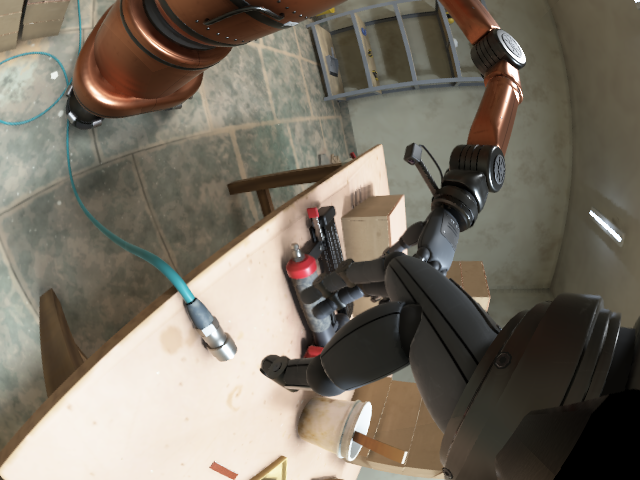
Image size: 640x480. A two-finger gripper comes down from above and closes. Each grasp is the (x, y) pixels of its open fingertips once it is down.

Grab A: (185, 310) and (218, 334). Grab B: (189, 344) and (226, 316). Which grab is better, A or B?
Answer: B

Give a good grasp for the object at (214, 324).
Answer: [[184, 331], [216, 306]]

